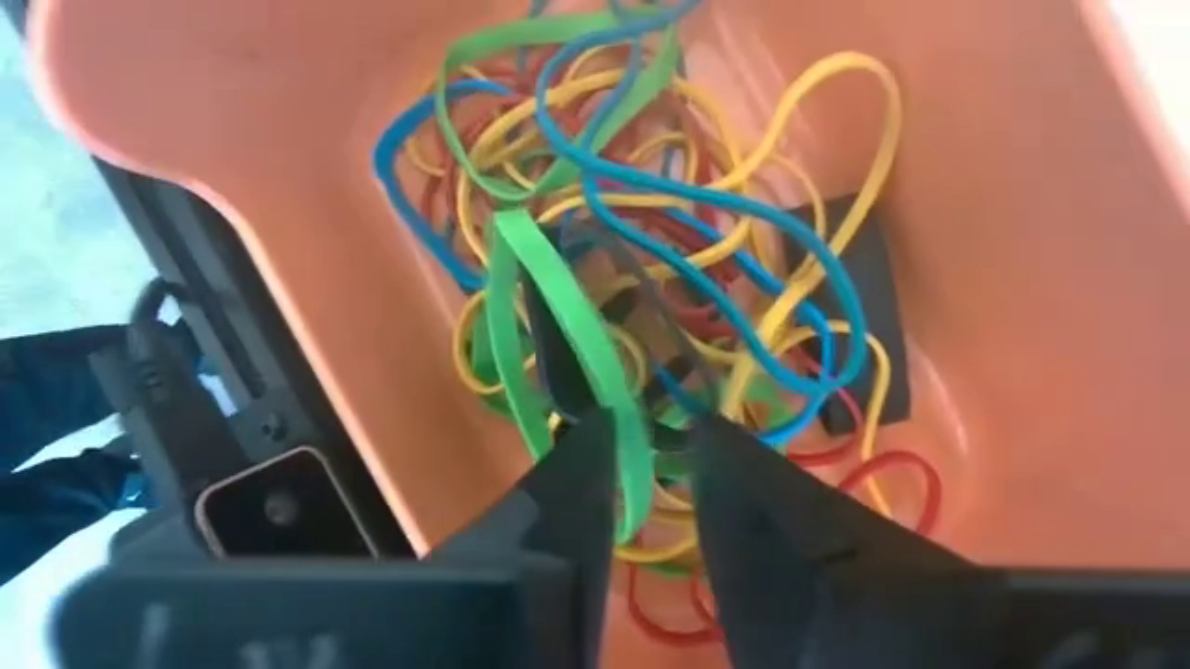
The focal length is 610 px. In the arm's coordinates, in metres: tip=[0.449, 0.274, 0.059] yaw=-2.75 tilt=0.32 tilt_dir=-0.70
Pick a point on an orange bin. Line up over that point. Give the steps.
Orange bin: at (233, 95)
Spot straight below the gripper: (655, 415)
Error right in the picture: about -0.086 m
Error up in the picture: about 0.066 m
Picture right, in the arm's axes = (cos(yaw), sin(yaw)) = (cos(-2.75), sin(-2.75)) = (-0.924, -0.382)
Picture up, in the arm's axes = (-sin(yaw), cos(yaw)) = (0.382, -0.924)
Move = error right * picture right + error up * picture up = -0.086 * (-0.924, -0.382) + 0.066 * (0.382, -0.924) = (0.105, -0.028) m
Target = tip + move = (0.449, 0.274) + (0.105, -0.028) = (0.554, 0.246) m
Distance to move = sqrt(0.105^2 + (-0.028)^2) = 0.109 m
Lined up already (within 0.02 m)? 0.109 >= 0.02, so no
